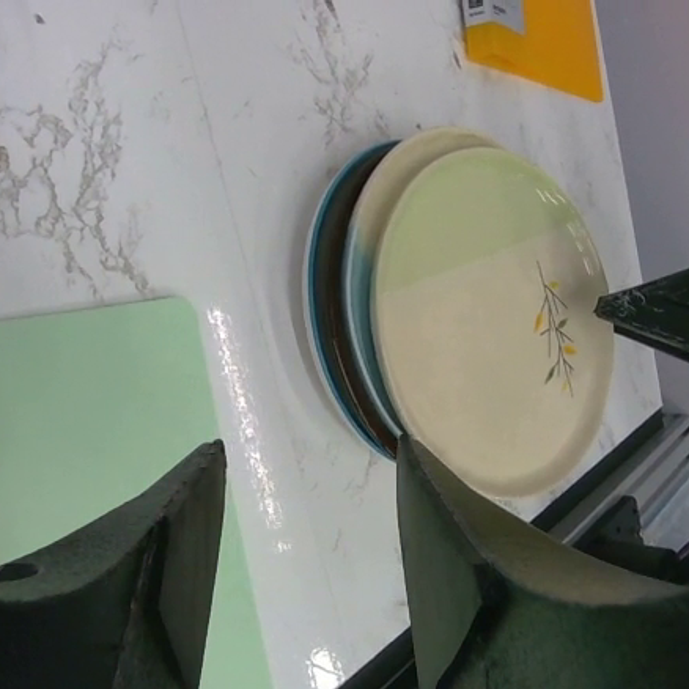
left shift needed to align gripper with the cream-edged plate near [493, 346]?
No.
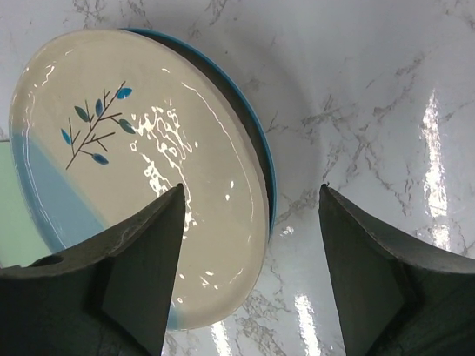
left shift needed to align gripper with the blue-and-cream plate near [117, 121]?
Yes.
